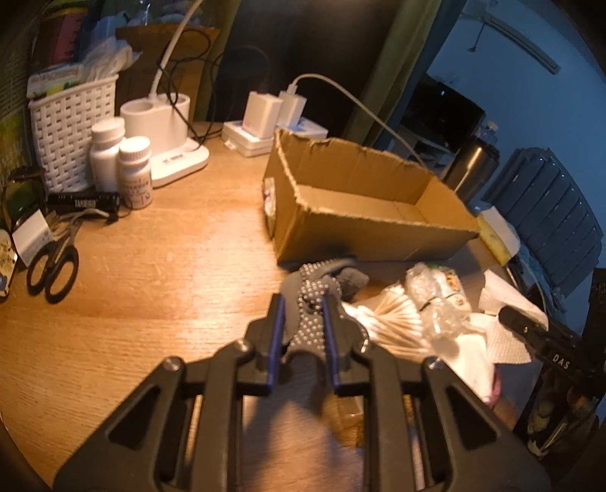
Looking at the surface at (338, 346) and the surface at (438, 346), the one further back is the surface at (438, 346).
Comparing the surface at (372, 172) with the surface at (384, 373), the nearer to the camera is the surface at (384, 373).
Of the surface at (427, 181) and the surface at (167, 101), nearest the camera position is the surface at (167, 101).
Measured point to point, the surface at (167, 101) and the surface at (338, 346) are 28.2 centimetres apart.
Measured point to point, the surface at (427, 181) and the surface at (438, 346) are 25.8 centimetres apart.
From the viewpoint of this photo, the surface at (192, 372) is 6.5 centimetres away.
